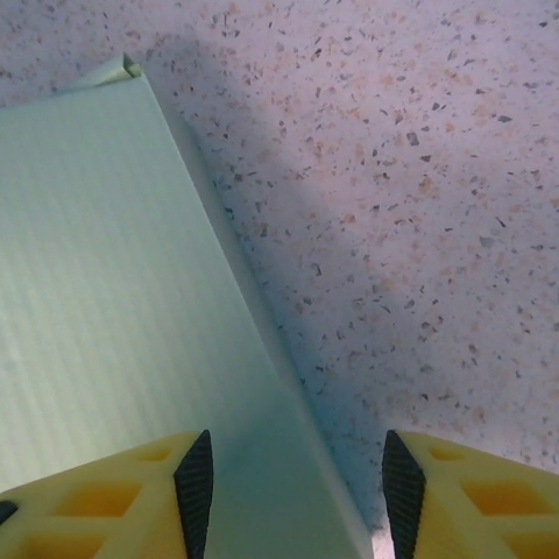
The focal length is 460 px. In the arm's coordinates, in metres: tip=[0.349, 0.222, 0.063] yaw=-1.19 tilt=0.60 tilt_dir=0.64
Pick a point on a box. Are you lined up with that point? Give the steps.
Box: pixel (56, 268)
Spot straight below the gripper: (304, 442)
Error right in the image ≈ -0.054 m
Error up in the image ≈ 0.039 m
Image right, in the arm's axes = (cos(yaw), sin(yaw)) = (cos(-1.19), sin(-1.19)) = (0.372, -0.928)
Image up, in the arm's axes = (-sin(yaw), cos(yaw)) = (0.928, 0.372)
Move = error right * image right + error up * image up = -0.054 * (0.372, -0.928) + 0.039 * (0.928, 0.372) = (0.016, 0.065) m
New position = tip + move = (0.349, 0.222) + (0.016, 0.065) = (0.365, 0.287) m
Length of the move = sqrt(0.016^2 + 0.065^2) = 0.067 m
Lined up (within 0.02 m)? 0.067 >= 0.02, so no
